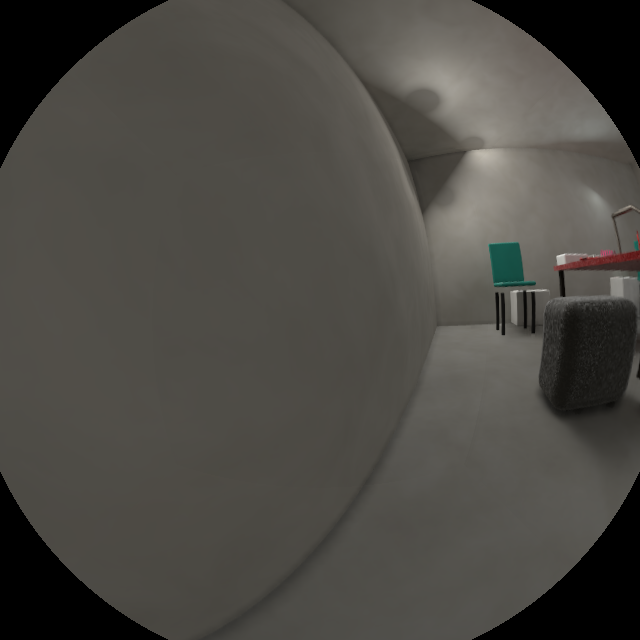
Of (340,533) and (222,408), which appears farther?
(340,533)

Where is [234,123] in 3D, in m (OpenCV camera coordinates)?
(-0.121, -0.278, 0.193)

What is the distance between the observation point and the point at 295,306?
0.978 feet

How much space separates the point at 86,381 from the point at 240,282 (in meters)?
0.18

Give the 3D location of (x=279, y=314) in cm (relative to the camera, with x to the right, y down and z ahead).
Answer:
(-5.2, -0.7, 27.2)

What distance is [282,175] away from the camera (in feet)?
0.91

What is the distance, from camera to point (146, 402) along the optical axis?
0.13 metres

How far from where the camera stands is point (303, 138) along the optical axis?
1.067 feet

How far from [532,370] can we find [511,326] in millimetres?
1611

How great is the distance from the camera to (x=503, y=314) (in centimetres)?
168.4

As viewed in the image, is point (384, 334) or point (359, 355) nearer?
point (359, 355)

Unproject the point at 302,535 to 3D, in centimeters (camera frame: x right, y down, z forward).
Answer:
(-3.4, 42.3, 26.5)

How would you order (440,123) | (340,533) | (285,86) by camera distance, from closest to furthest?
(285,86)
(340,533)
(440,123)

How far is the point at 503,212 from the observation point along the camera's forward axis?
1940 millimetres

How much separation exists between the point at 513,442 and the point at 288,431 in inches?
31.77

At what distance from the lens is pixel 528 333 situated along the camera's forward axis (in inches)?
60.67

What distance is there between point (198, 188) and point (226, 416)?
245mm

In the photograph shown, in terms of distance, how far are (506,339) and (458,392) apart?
1308 mm

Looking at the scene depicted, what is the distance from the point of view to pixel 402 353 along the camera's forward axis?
824mm

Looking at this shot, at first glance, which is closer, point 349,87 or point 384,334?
point 384,334

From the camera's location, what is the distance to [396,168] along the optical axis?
1.29 meters

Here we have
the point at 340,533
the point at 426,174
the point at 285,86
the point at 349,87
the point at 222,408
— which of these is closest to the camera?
the point at 222,408

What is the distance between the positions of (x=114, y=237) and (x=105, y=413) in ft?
0.47
